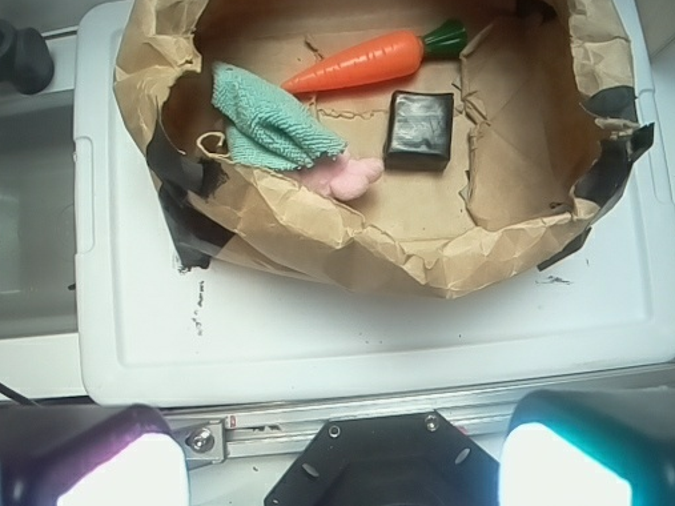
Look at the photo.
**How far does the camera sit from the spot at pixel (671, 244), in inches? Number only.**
11.7

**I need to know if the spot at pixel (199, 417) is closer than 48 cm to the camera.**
Yes.

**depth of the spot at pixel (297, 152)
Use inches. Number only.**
9.6

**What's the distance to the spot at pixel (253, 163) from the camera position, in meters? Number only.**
0.250

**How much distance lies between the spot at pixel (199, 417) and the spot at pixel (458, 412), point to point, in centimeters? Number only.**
17.1

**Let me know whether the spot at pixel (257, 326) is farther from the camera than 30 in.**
No.

